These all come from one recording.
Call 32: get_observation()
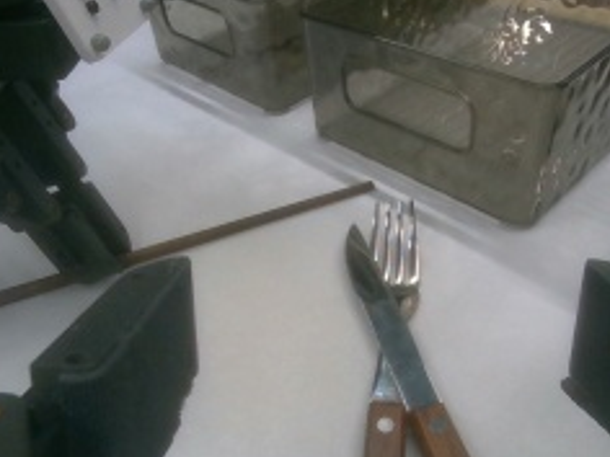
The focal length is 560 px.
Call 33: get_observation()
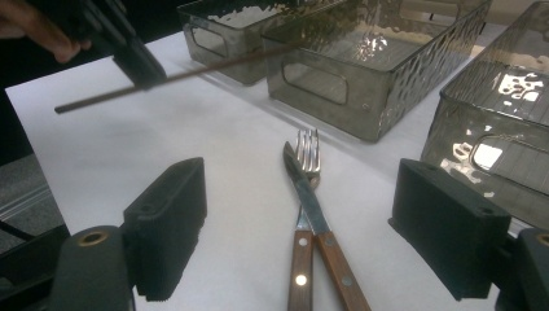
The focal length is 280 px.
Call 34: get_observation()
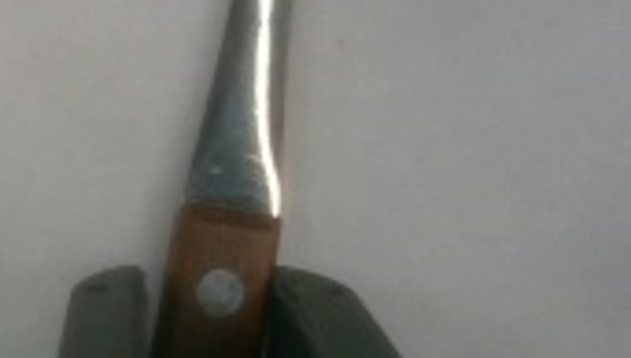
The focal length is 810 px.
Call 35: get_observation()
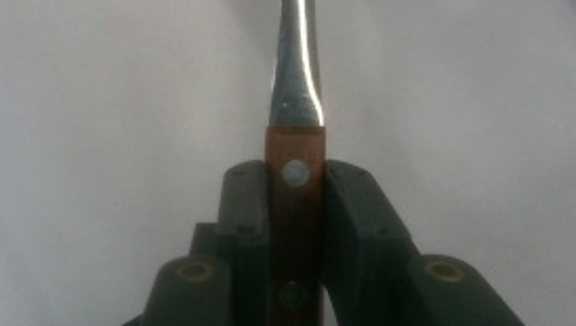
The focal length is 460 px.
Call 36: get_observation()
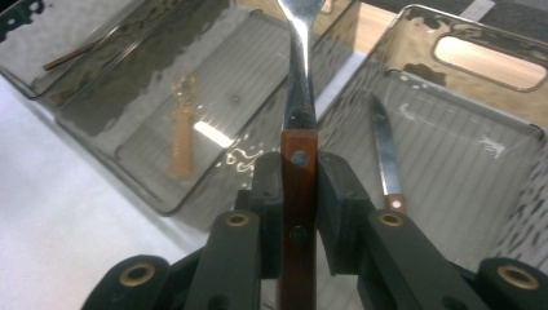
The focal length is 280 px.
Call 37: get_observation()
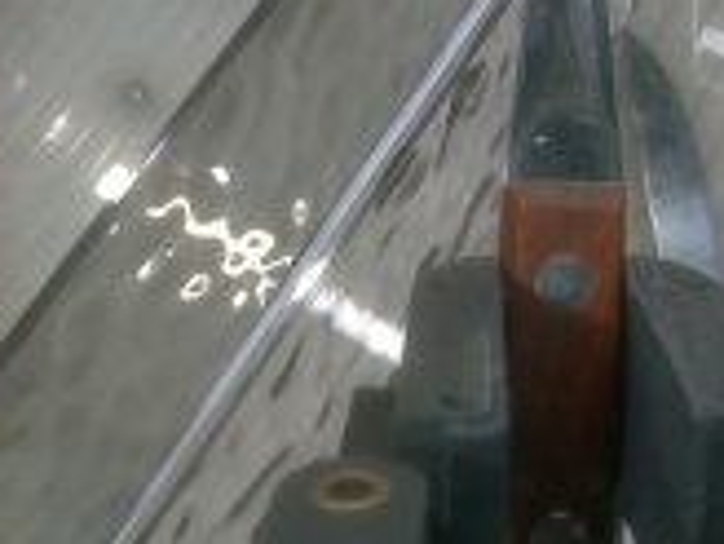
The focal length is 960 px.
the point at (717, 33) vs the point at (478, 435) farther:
the point at (717, 33)
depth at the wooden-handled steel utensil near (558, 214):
8.2 cm
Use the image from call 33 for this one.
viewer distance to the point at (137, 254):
6.4 cm
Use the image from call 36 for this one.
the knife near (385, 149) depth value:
26.2 cm
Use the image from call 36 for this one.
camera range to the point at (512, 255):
18.9 cm
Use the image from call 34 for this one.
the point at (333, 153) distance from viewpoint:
11.4 cm
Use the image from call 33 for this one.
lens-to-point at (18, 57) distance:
90.9 cm
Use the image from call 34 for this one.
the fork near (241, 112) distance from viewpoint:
10.7 cm
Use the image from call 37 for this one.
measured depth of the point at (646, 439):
7.9 cm
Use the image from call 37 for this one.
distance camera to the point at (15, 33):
31.4 cm
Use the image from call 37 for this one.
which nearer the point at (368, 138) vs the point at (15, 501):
the point at (15, 501)
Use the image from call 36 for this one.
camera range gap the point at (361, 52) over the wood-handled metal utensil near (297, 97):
23.3 cm
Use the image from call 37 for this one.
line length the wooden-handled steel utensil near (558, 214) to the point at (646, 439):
2.1 cm
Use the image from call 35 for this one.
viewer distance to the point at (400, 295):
7.0 cm
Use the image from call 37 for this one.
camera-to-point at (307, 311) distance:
17.3 cm
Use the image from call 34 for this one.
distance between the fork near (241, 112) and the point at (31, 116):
2.9 cm
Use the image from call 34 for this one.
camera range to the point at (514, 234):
11.8 cm
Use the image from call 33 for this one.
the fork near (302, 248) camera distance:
19.0 cm
